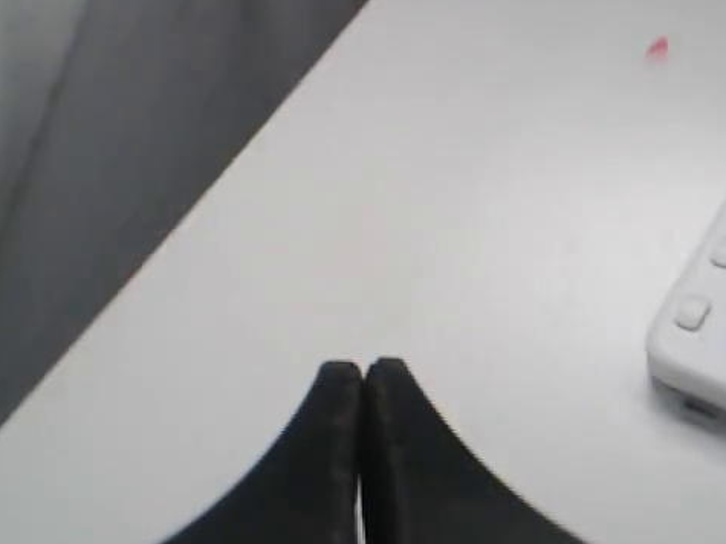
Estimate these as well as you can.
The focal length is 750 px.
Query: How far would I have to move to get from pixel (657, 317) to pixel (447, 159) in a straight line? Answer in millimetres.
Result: 222 mm.
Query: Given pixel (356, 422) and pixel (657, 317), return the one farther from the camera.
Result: Pixel (657, 317).
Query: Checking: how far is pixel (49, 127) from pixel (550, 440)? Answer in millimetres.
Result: 564 mm.
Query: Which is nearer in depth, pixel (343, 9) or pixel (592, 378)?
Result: Pixel (592, 378).
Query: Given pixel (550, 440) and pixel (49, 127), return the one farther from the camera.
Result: Pixel (49, 127).
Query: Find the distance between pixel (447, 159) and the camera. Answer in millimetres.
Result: 572 mm.
